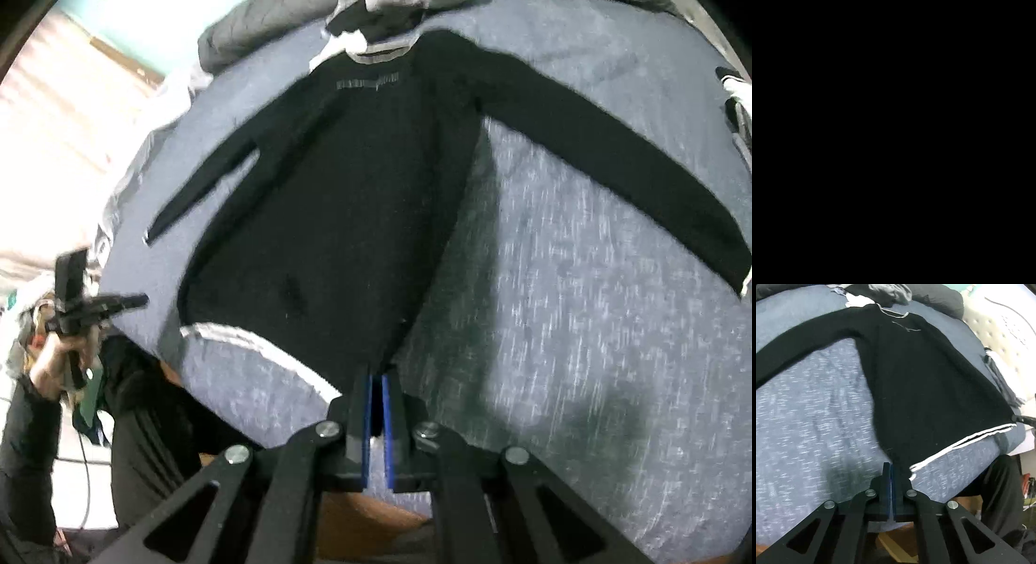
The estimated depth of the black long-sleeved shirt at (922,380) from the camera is 314mm.
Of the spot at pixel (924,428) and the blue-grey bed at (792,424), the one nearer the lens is the blue-grey bed at (792,424).
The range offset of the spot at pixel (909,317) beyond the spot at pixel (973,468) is 153mm.
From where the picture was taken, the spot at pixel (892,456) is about 214mm away.
